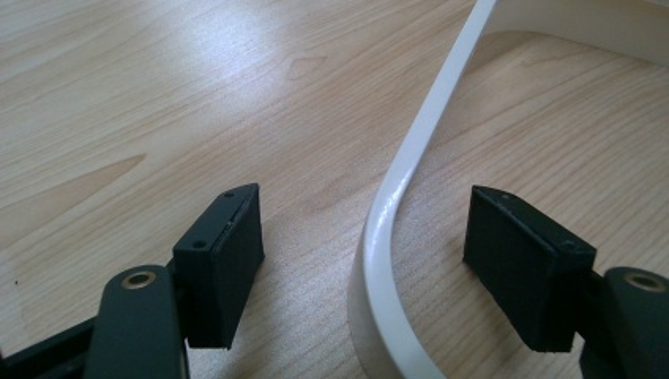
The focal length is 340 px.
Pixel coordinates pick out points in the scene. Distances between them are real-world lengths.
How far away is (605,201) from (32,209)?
194 millimetres

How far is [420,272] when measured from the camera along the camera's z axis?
0.10m

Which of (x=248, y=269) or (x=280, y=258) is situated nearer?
(x=248, y=269)

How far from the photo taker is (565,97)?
14.0cm

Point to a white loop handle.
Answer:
(395, 190)

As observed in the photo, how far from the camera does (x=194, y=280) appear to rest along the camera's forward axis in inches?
2.55

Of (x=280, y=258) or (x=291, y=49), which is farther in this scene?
(x=291, y=49)

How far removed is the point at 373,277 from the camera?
0.232 feet

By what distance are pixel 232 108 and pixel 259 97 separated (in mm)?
12

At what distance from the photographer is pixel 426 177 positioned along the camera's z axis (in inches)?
4.75

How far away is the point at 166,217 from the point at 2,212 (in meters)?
0.06

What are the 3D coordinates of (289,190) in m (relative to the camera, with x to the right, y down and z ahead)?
(-0.015, 0.000, 0.118)

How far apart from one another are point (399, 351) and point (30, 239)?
119 mm

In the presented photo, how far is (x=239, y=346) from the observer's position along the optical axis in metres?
0.09

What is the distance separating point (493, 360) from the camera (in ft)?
0.30

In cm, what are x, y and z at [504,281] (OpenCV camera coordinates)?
(3.8, 2.1, 7.7)

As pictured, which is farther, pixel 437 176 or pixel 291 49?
pixel 291 49

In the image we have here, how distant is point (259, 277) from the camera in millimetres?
103
